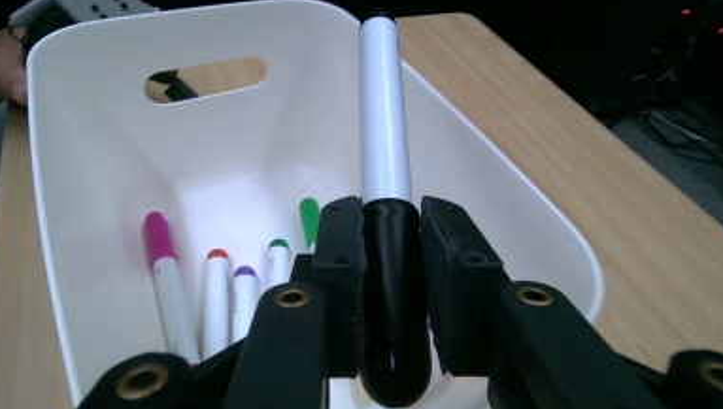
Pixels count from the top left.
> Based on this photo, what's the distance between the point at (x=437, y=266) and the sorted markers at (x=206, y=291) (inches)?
They're about 9.0 inches apart.
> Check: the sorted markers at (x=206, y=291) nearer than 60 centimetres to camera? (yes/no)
Yes.
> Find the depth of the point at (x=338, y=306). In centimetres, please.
The camera is 7.2 centimetres from the point at (x=338, y=306).
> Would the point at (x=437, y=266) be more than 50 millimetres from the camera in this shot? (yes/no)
Yes.
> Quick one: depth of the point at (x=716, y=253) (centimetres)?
Estimated at 37.6 centimetres.
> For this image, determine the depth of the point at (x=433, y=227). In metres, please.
Somewhere near 0.088 metres.
